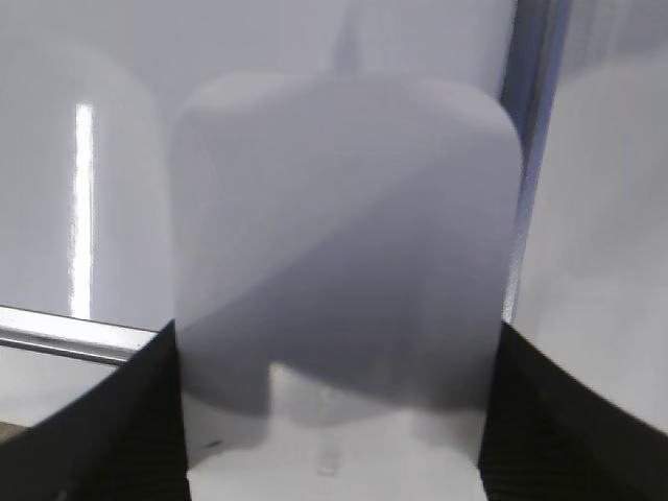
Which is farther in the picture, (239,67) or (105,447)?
(239,67)

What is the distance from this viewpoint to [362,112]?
0.093 metres

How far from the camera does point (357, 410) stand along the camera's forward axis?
0.102 meters

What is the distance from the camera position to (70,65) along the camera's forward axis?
0.213 meters

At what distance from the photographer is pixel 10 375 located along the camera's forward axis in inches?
10.20

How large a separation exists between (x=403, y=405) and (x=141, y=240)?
16.1 cm

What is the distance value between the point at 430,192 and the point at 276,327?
3.9 centimetres

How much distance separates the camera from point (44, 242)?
232 mm

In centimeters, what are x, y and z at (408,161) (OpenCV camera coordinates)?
(1.3, -1.3, 9.4)

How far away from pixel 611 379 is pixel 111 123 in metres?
0.236

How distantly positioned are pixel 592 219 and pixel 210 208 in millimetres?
166

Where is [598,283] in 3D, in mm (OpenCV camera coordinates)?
(107, 21, 210)

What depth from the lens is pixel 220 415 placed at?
0.103m

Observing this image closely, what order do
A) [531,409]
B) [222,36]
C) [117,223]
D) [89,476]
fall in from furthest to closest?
[117,223] > [222,36] > [531,409] > [89,476]

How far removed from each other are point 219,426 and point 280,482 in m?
0.017

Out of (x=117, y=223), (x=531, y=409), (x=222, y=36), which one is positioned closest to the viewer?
(x=531, y=409)

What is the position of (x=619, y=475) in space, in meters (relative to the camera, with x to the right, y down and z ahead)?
(0.034, 0.029, 0.062)

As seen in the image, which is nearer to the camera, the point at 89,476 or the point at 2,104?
the point at 89,476

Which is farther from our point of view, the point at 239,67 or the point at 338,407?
the point at 239,67

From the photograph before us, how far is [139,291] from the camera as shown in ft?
0.754

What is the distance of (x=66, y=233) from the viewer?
0.752 ft

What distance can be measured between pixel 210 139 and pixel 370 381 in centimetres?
5.5

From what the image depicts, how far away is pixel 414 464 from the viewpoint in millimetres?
105
